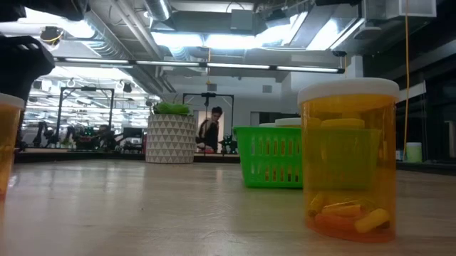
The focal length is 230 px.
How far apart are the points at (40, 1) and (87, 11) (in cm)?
3.7
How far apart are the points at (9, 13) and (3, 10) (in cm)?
0.5
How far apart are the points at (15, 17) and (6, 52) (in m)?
0.034
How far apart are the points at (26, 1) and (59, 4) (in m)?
0.026
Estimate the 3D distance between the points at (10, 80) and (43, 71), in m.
0.030
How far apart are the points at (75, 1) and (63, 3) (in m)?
0.013
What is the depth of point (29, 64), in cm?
20.6
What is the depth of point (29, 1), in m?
0.183
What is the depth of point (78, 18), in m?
0.197
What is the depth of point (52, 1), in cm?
18.2
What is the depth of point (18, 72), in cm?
20.2
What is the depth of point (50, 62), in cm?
23.5
